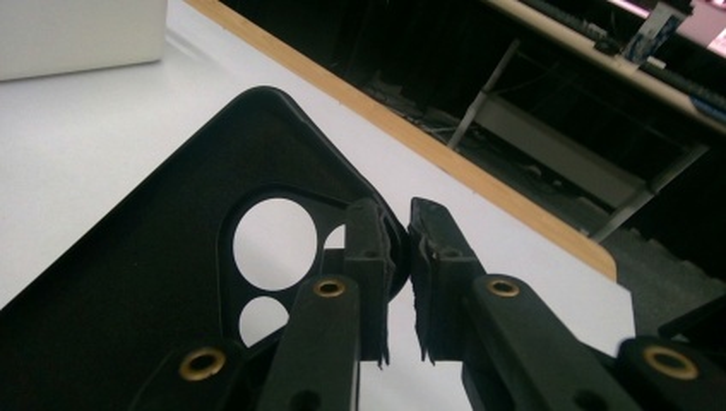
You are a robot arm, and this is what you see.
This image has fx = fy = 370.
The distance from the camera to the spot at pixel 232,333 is 9.1 centimeters.
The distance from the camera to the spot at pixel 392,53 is 208.3 centimeters.
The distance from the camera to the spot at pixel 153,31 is 36.2 centimeters.
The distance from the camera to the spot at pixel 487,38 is 184.8 centimeters.
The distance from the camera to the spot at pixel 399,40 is 202.9 centimeters.
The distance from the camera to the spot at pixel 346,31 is 152.6 centimeters.
